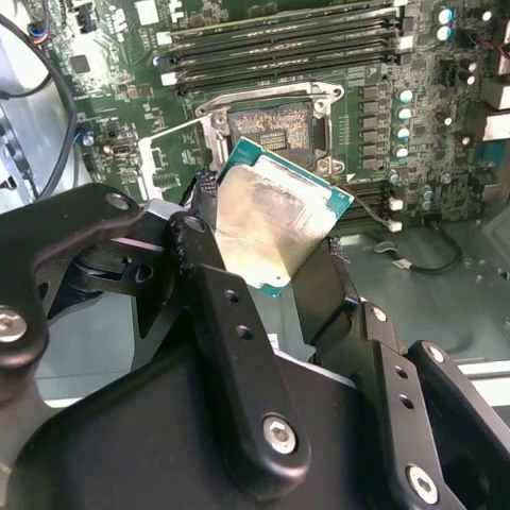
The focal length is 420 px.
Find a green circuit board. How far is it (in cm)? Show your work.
Location: (151, 66)
Edge pixels: (80, 112), (475, 112)
Span in the image = 475 - 80 = 395 px
True span ≈ 27.7 cm
Distance from the camera = focal length × true span / span in the image = 420 × 27.7 / 395 = 29.5 cm
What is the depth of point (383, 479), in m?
0.066
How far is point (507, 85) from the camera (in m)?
0.257
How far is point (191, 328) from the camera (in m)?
0.086
